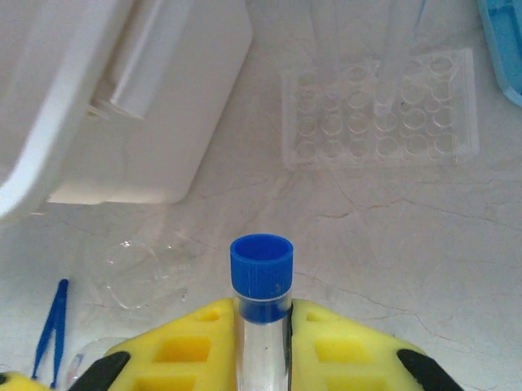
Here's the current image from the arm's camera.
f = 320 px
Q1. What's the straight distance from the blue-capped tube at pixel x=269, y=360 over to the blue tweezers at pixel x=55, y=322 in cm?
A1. It comes to 32.8 centimeters.

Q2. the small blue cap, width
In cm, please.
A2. Looks like 1.4 centimeters.

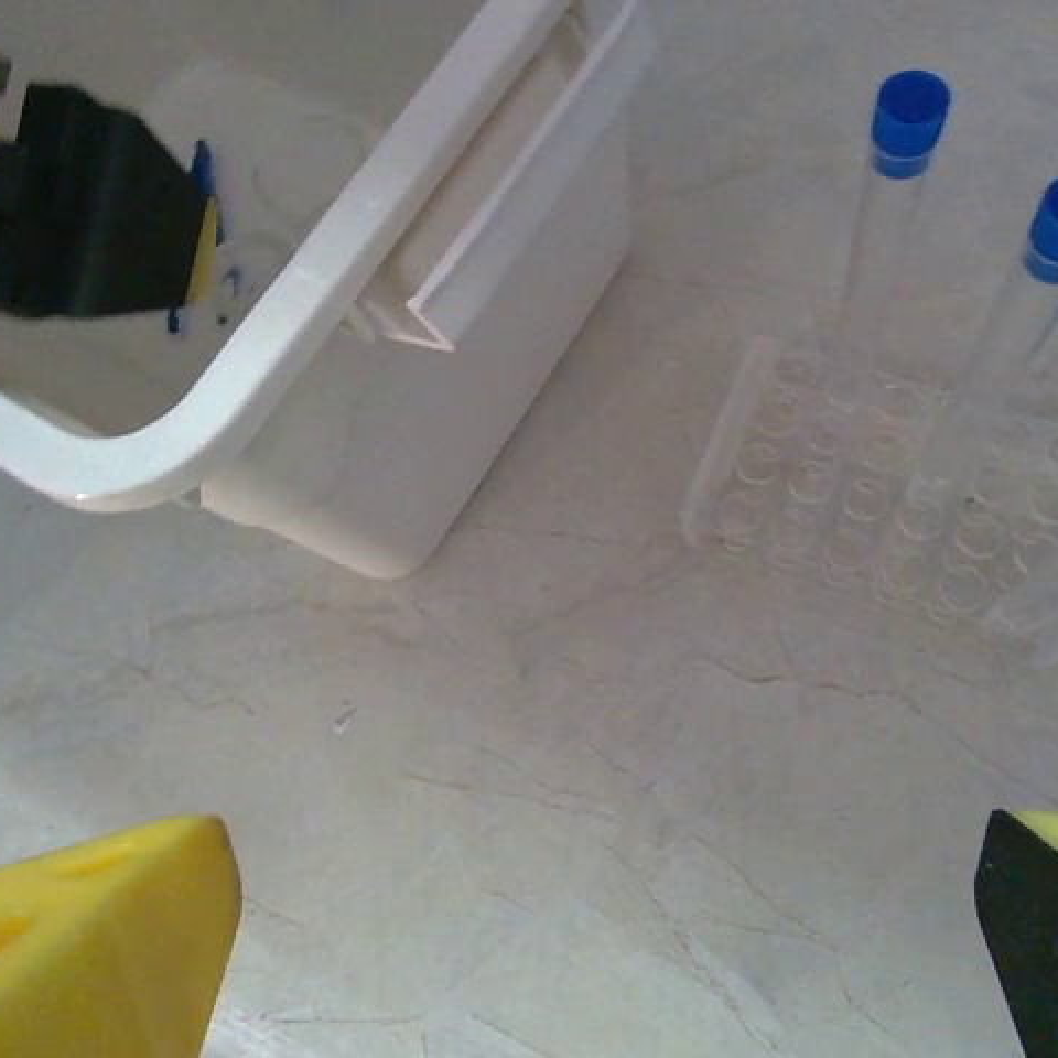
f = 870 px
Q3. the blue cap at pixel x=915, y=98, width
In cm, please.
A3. Looks like 1.4 centimeters.

